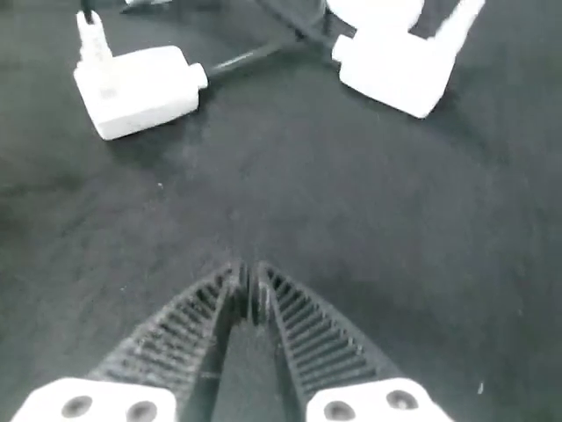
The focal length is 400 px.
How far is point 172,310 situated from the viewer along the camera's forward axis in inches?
3.93

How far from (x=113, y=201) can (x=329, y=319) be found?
0.387ft

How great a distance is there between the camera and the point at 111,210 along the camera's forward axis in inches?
6.83

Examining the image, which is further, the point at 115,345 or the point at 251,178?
the point at 251,178

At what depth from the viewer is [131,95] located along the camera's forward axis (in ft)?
0.581

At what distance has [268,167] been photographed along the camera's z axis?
18.1cm

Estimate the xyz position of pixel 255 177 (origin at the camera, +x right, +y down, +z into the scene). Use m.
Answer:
(-0.009, -0.013, 0.179)

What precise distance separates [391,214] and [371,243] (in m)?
0.017

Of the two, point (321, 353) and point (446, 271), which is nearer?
point (321, 353)

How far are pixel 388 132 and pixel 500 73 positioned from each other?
0.222 ft

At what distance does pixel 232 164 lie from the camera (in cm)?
18.1

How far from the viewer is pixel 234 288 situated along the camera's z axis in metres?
0.116

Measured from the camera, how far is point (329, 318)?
98 mm

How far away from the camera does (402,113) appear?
19.1 centimetres

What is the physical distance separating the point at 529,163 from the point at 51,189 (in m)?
0.214

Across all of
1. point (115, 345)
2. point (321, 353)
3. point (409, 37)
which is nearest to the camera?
point (321, 353)

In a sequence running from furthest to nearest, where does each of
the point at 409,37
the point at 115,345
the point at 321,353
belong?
the point at 409,37 > the point at 115,345 > the point at 321,353

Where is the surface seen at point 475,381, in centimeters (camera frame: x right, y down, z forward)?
(7.5, 6.6, 15.1)

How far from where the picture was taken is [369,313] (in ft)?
0.522

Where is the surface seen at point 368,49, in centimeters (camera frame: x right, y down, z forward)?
(4.1, -6.9, 17.8)

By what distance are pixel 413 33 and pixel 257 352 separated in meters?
0.174

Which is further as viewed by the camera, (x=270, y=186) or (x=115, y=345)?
(x=270, y=186)

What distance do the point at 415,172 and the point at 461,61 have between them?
2.71 inches
